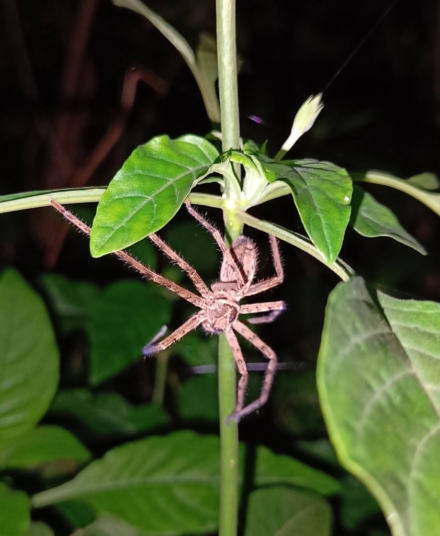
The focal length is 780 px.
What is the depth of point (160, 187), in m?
0.18
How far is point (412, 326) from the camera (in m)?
0.18
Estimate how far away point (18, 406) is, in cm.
26.3
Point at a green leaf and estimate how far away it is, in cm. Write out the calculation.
Location: (149, 191)
Endpoints: (90, 249), (201, 138)
Size in the image = √((201 − 90)² + (249 − 138)²) = 157 px
Physical size ≈ 3.7 cm
Distance from the camera = focal length × physical size / size in the image = 780 × 3.7 / 157 = 18.4 cm
